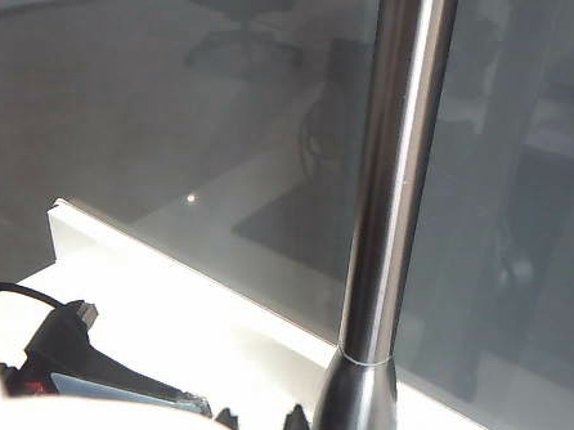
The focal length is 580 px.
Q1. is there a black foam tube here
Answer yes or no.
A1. No.

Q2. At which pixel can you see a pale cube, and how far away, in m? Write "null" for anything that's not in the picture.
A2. null

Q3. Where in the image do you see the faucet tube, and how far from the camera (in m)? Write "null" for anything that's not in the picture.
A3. (404, 155), 0.20 m

